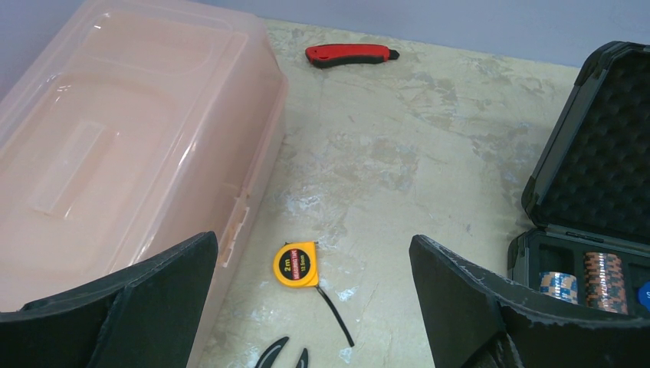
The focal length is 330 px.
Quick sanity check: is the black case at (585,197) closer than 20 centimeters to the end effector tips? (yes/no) no
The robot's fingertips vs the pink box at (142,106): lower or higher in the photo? lower
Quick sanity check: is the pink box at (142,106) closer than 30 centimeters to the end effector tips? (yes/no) yes
